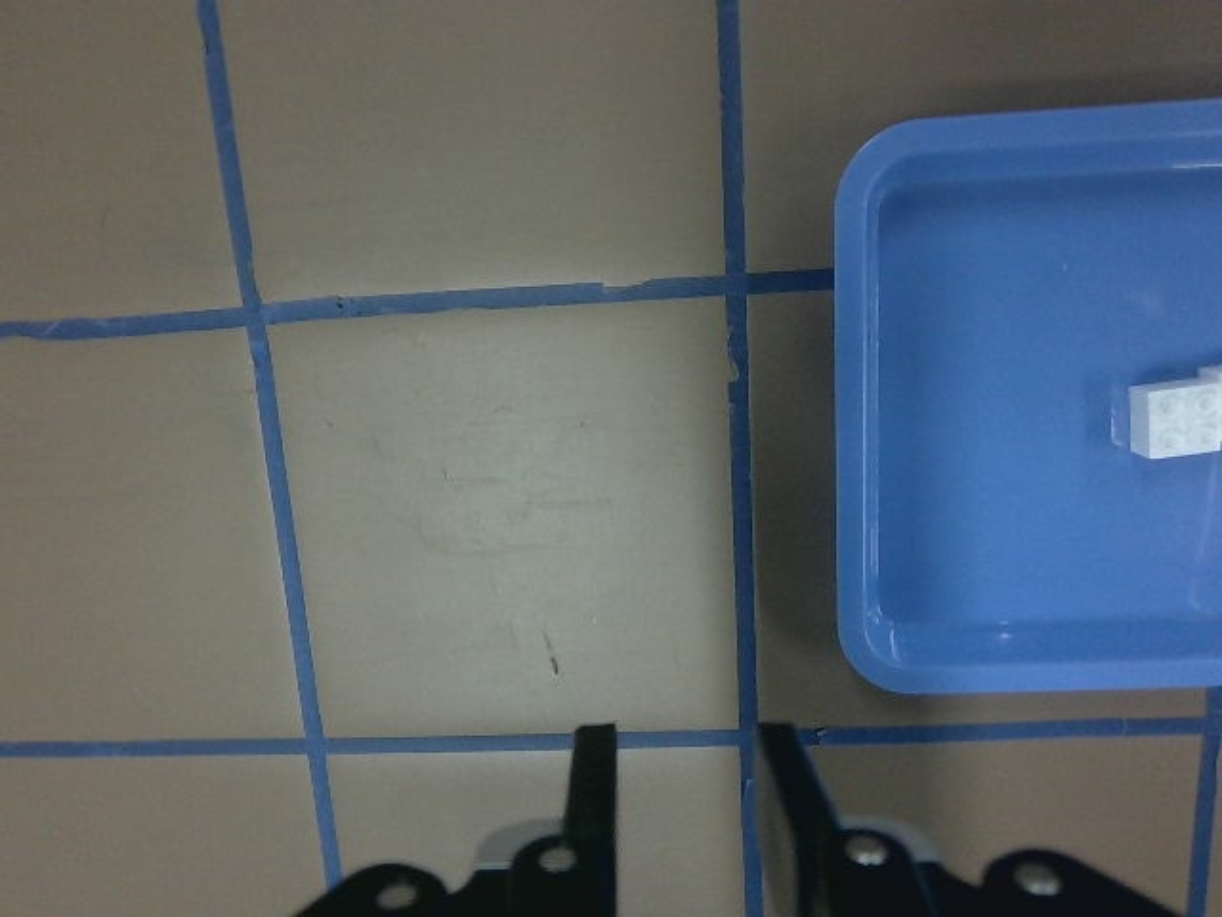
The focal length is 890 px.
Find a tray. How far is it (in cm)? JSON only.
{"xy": [1028, 258], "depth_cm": 41.2}
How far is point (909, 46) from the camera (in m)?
0.398
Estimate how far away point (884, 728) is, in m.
0.471
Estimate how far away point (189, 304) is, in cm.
44.9
